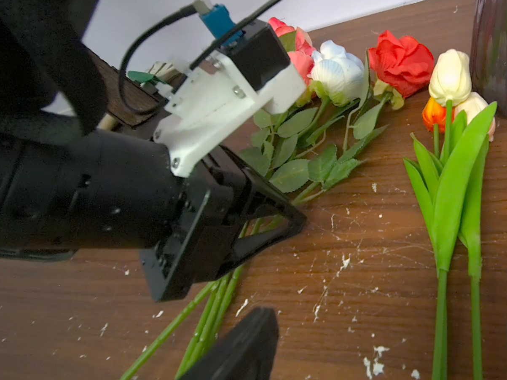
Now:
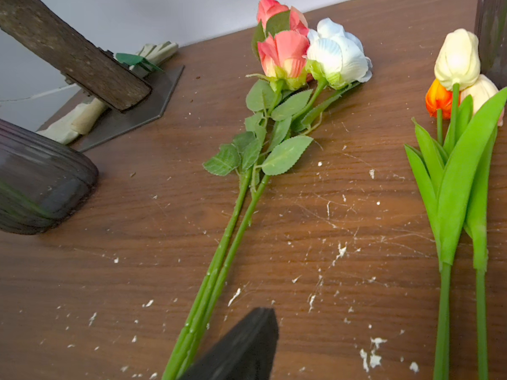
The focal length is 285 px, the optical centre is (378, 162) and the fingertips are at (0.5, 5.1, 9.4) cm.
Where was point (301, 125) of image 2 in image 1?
[306, 142]
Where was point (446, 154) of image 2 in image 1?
[441, 166]
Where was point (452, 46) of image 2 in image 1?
[444, 65]
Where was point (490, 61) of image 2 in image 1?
[486, 79]
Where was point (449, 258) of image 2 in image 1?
[445, 265]
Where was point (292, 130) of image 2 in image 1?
[299, 147]
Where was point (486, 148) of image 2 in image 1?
[478, 160]
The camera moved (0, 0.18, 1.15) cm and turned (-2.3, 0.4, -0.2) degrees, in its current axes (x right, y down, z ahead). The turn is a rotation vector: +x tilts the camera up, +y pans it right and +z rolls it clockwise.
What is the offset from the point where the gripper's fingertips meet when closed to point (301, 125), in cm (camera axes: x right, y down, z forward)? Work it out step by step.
Same point in image 1: (306, 142)
Lens distortion: small
Without the rotation = (306, 142) rotated by (2.3, -0.4, 0.2) degrees = (304, 130)
Shift in y = 130 - 125 = 5 px, too small to triangulate
Depth ~ 32.0 cm
Right of the camera ~ -8.8 cm
Down from the camera ~ -3.9 cm
Offset = (right, down, depth) - fingertips = (-8.8, -3.9, 32.0) - (0.5, 5.1, 9.4) = (-9.3, -9.0, 22.6) cm
If I closed now, would that point be between the fingertips? no
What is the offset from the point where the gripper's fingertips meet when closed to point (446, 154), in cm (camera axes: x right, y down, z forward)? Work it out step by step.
Same point in image 1: (441, 166)
Lens distortion: small
Without the rotation = (441, 166) rotated by (2.3, -0.4, 0.2) degrees = (439, 155)
Shift in x = 439 - 446 = -7 px, too small to triangulate
Depth ~ 21.8 cm
Right of the camera = (x - centre x) * depth / focal length = (446 - 378) * 21.8 / 285 = 5.2 cm
Down from the camera = (y - centre y) * depth / focal length = (154 - 162) * 21.8 / 285 = -0.6 cm
Offset = (right, down, depth) - fingertips = (5.2, -0.6, 21.8) - (0.5, 5.1, 9.4) = (4.7, -5.7, 12.4) cm
If I closed now, would that point be between the fingertips? no
